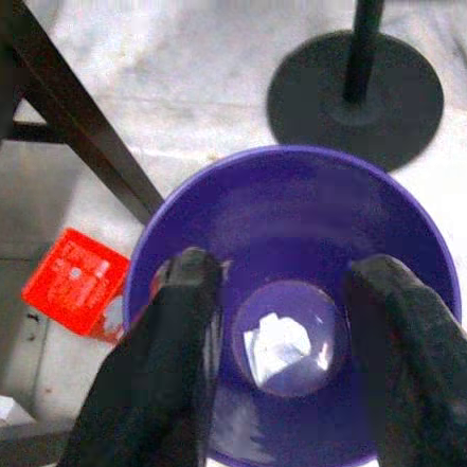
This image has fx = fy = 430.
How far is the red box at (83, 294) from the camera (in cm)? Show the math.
Actual size: about 11.5 cm
Edge pixels: (63, 326), (112, 250)
Size in pixels = sqrt((112 - 63)^2 + (326 - 250)^2) = 90 px
Depth = focal length * actual size / size in pixels = 430 * 11.5 / 90 = 54.9 cm
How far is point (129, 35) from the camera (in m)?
0.792
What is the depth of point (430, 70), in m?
0.700
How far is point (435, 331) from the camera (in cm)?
6.5
